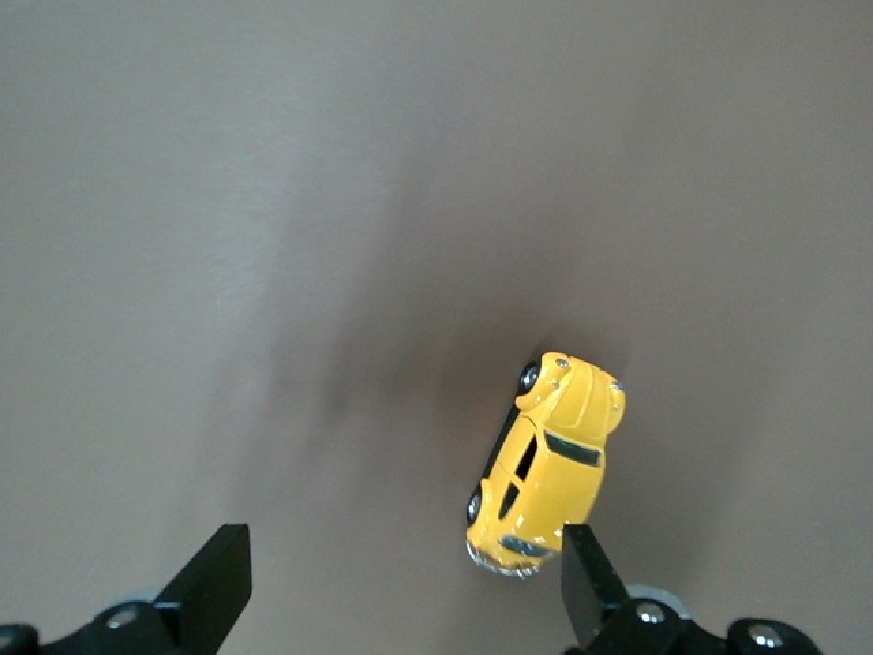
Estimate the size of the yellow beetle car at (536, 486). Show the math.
True size ≈ 11.1 cm
Opposite edges: (501, 573), (588, 363)
Size in the image = sqrt((588 - 501)^2 + (573 - 363)^2) = 227 px
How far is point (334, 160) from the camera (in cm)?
23.3
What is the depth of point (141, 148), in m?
0.220
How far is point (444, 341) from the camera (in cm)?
25.4
